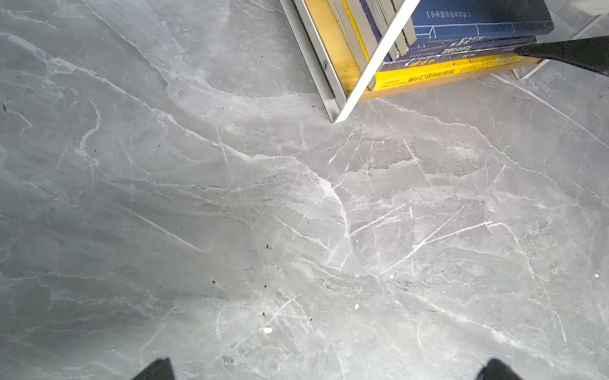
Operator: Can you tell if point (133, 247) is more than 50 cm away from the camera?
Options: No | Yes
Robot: No
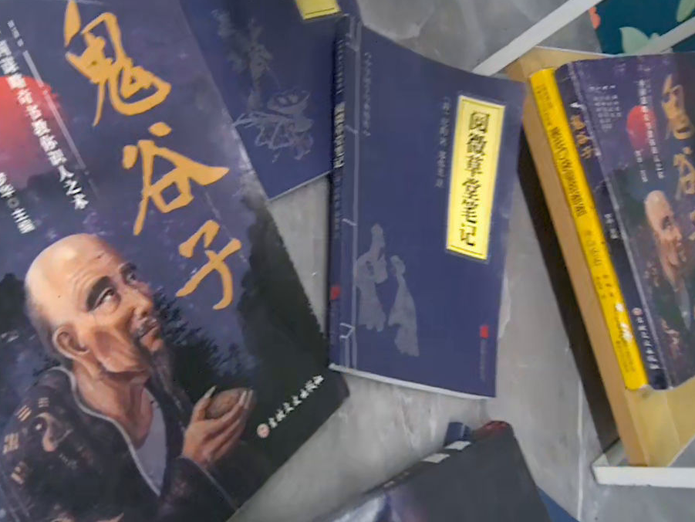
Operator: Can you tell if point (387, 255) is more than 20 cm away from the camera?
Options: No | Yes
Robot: Yes
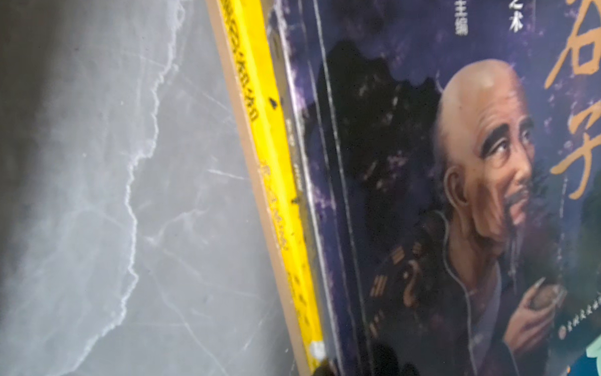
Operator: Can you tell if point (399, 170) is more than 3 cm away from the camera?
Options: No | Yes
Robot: Yes
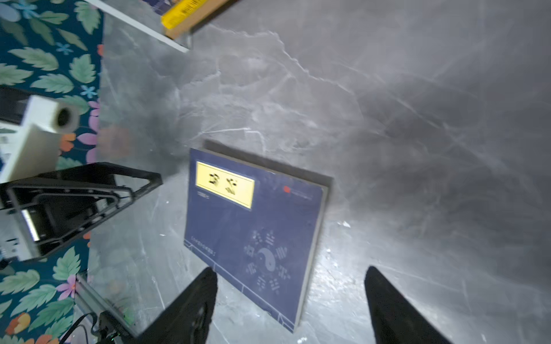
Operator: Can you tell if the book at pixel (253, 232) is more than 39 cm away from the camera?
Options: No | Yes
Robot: No
